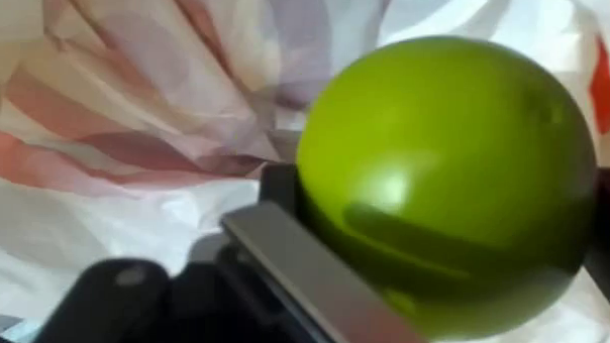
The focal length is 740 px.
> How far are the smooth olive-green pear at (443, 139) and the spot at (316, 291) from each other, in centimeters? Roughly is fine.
4 cm
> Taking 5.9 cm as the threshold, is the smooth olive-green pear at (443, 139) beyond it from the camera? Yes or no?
yes
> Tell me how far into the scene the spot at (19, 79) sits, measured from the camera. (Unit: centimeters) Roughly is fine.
32 cm
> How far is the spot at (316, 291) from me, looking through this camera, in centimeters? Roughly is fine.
10 cm
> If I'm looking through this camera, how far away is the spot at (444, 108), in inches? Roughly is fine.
5 in
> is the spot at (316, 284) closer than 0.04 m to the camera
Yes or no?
no
